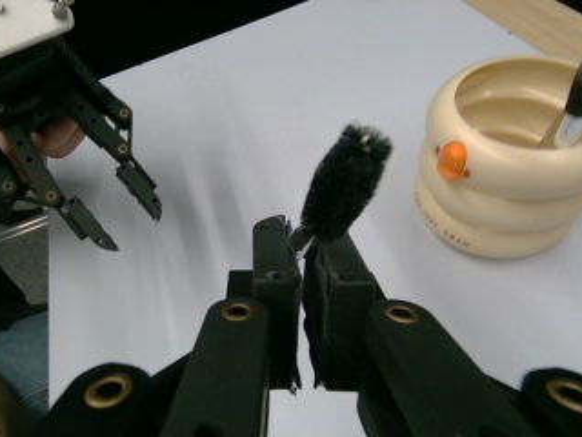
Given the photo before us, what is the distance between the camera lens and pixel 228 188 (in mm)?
359

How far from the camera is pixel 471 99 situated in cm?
28.0

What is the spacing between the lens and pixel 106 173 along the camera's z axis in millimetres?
395

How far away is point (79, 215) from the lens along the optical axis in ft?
0.700

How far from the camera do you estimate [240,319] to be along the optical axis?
0.225 feet

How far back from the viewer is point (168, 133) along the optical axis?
41.5cm

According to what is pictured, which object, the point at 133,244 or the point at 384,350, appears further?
the point at 133,244

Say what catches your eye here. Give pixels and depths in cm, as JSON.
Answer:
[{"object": "black makeup brush", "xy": [344, 192], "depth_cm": 7.6}]

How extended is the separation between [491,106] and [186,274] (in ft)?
0.841

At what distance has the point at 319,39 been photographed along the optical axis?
469 millimetres

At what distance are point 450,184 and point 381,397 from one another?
20.5 centimetres

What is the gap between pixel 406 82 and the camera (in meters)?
0.403

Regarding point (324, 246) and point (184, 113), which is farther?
point (184, 113)

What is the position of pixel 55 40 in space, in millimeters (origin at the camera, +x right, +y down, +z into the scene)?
(-134, -101, 213)

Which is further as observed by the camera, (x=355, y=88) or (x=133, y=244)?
(x=355, y=88)

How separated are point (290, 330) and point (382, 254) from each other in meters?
0.232

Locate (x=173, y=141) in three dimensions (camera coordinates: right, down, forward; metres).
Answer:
(-0.124, -0.081, 0.406)

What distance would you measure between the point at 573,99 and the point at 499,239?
10.2cm
